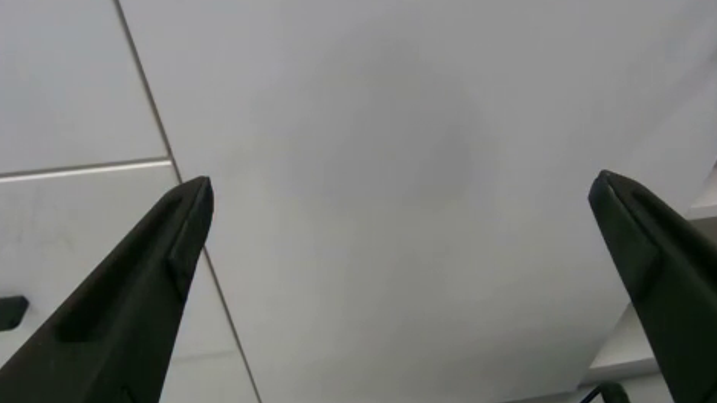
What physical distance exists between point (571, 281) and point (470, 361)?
0.142 m

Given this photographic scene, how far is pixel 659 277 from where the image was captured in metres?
0.103

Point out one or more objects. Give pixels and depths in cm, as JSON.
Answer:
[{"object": "closed cabinet door", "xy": [402, 170], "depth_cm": 32.9}]

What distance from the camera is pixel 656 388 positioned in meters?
0.737

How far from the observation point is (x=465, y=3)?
26.0cm

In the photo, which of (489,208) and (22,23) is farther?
(489,208)

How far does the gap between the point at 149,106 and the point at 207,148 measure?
0.127ft

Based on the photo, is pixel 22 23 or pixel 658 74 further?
pixel 658 74

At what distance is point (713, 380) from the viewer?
0.085 m

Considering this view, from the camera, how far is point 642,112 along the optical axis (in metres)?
0.328

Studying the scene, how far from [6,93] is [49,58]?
1.29 inches

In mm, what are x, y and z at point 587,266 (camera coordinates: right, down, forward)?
(204, 58, 440)

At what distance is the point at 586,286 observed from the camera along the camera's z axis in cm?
46.1

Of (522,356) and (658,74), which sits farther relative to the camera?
(522,356)

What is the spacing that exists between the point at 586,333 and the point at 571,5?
37.9 cm

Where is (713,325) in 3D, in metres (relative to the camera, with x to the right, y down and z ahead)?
(0.061, 0.021, 0.084)

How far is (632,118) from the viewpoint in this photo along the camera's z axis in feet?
1.084

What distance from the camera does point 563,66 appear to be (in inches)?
11.57
